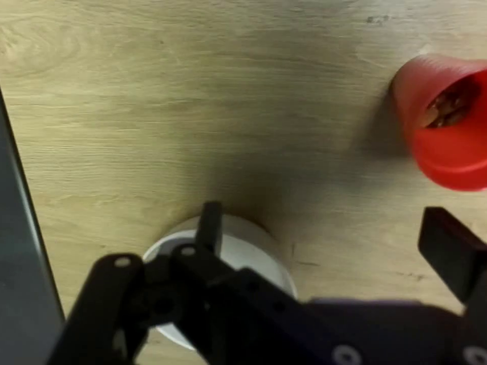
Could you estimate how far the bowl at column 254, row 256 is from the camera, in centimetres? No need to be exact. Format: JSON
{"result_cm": 31}
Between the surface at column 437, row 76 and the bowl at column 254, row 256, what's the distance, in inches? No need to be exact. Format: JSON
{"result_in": 7}
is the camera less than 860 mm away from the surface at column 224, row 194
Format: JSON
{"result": true}
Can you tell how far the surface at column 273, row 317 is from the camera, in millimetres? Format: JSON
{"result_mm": 82}
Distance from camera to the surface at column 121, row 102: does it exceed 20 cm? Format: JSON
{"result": true}
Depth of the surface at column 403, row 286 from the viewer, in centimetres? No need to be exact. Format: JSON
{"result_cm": 38}
